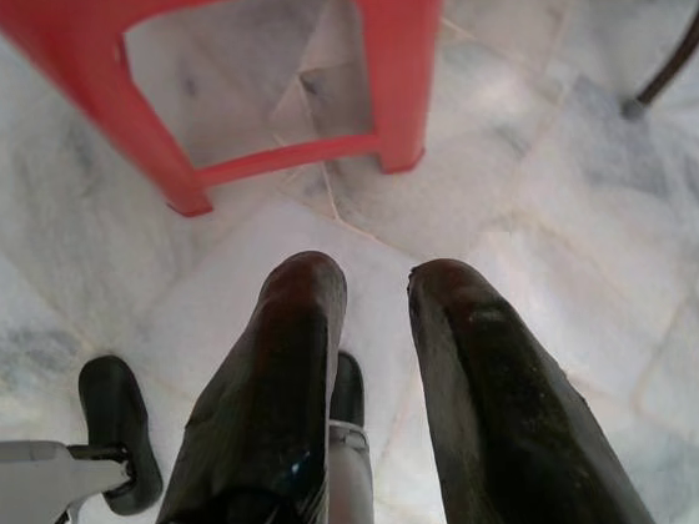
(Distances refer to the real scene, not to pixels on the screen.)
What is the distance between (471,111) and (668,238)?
0.32 metres

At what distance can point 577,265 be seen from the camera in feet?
2.24

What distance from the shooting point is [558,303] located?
26.79 inches

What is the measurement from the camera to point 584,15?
0.70m

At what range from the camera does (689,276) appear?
2.248ft

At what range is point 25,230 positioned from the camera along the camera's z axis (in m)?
0.68

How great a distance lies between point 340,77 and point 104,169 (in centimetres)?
34.7

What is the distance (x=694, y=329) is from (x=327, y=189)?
20.87 inches

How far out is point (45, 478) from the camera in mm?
404

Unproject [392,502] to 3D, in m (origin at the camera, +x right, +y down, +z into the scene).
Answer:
(0.055, 0.310, 0.659)

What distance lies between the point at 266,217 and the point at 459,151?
0.28 metres

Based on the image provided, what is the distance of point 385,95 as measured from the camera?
456mm

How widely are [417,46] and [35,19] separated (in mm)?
252

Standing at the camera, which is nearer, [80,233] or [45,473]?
[45,473]

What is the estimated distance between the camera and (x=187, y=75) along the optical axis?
2.272ft

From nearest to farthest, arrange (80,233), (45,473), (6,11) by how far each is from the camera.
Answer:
(6,11) < (45,473) < (80,233)

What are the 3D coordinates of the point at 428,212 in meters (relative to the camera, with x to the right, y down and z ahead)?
(0.107, -0.067, 0.684)

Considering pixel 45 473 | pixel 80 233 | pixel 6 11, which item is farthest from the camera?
pixel 80 233

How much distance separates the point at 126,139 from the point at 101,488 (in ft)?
1.13

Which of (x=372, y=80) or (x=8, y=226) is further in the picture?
(x=8, y=226)

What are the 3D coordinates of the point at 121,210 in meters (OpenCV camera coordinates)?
(-0.309, -0.070, 0.681)

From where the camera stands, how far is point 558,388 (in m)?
0.06

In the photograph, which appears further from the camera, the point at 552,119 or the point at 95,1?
the point at 552,119
